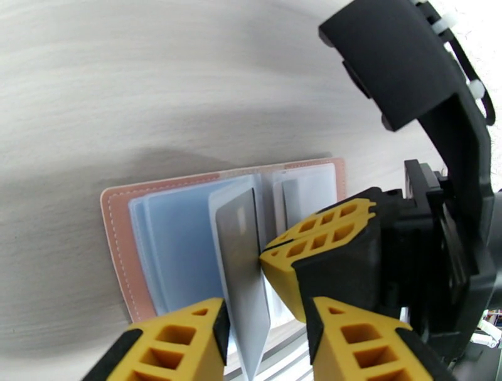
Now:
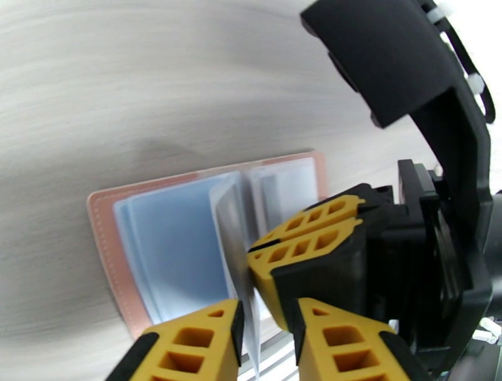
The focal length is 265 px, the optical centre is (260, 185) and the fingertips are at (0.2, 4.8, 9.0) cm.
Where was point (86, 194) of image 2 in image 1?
[101, 190]
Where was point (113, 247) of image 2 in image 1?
[126, 247]
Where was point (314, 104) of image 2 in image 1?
[332, 109]
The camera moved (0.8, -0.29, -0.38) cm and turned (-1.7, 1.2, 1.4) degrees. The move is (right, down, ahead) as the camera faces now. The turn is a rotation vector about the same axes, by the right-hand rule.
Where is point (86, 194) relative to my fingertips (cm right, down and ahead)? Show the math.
Same point in image 1: (101, 190)
Lens distortion: small
With the camera's turn undone = (101, 190) rotated by (1.7, -1.2, -1.4) degrees = (93, 186)
Parallax in y = 186 - 194 = -8 px, too small to triangulate
Depth ≈ 9.9 cm
Right of the camera ≈ -7.9 cm
Down from the camera ≈ 0.4 cm
Offset = (right, down, depth) - fingertips = (-7.9, 0.4, 9.9) - (0.2, 4.8, 9.0) = (-8.1, -4.4, 0.9) cm
Between the fingers? no
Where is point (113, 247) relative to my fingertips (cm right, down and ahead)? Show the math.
Same point in image 1: (126, 247)
Lens distortion: small
With the camera's turn undone = (126, 247) rotated by (1.7, -1.2, -1.4) degrees = (121, 243)
Parallax in x = 121 - 113 = 8 px, too small to triangulate
Depth ≈ 10.6 cm
Right of the camera ≈ -6.9 cm
Down from the camera ≈ 2.9 cm
Offset = (right, down, depth) - fingertips = (-6.9, 2.9, 10.6) - (0.2, 4.8, 9.0) = (-7.1, -1.9, 1.6) cm
Between the fingers? no
